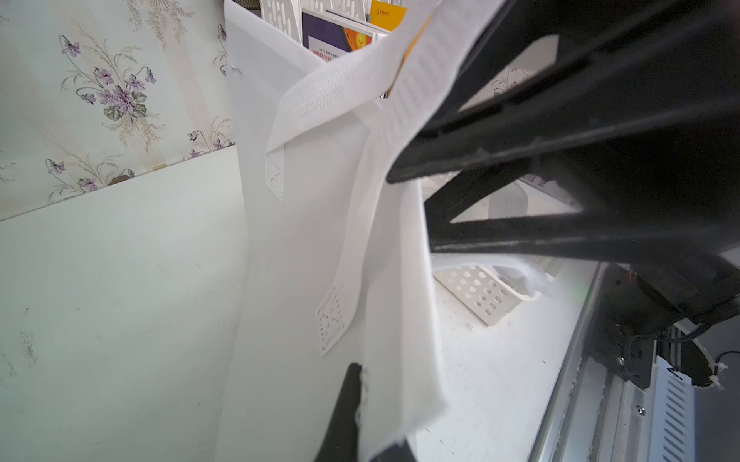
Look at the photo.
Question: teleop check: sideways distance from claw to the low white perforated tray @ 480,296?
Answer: 6.0 inches right.

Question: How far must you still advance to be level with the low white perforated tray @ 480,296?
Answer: About 8.2 inches.

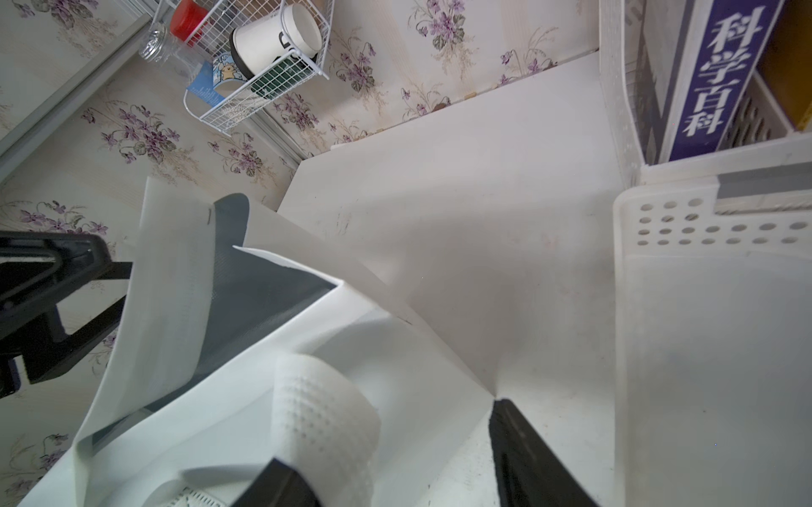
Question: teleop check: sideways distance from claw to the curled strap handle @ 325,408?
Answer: 0.9 inches left.

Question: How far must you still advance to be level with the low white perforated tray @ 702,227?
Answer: About 6.5 inches.

